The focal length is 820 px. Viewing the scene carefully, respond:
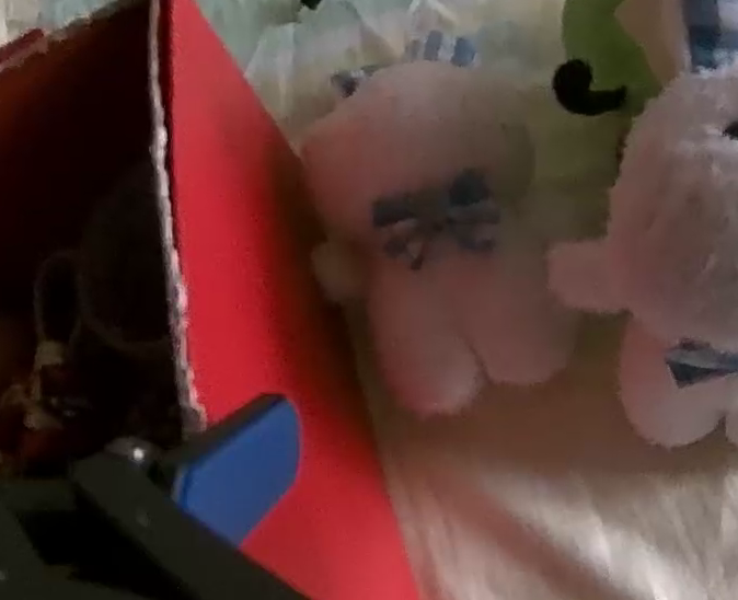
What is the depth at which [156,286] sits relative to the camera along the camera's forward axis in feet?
0.891

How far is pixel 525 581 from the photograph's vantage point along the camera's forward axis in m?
0.240

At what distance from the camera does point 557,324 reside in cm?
24.4

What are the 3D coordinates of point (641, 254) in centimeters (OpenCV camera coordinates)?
(5.9, -1.0, 17.0)

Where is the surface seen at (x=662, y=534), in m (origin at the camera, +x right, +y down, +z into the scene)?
(0.086, 0.074, 0.230)

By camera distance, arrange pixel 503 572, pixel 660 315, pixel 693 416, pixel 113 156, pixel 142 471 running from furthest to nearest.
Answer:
pixel 113 156, pixel 503 572, pixel 693 416, pixel 660 315, pixel 142 471

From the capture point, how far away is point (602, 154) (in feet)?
0.785

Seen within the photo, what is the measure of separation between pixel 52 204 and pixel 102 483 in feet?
0.768

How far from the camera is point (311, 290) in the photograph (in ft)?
0.893

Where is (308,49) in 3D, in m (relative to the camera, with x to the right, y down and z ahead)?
(-0.031, -0.116, 0.373)

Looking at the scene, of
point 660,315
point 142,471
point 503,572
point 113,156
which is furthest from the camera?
point 113,156

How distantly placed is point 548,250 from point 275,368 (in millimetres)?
93

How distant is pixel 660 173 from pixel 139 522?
0.129 meters

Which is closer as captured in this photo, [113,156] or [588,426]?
[588,426]

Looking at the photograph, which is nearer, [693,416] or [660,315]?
[660,315]

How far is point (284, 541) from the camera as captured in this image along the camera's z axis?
0.174m

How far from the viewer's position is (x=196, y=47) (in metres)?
0.234

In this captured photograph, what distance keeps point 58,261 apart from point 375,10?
18.5cm

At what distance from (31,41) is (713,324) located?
0.730ft

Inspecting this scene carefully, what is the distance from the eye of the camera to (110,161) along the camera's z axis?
0.950 feet

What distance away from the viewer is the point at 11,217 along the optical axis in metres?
0.302

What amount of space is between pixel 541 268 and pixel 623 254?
0.225ft

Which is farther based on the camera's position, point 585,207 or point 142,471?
point 585,207
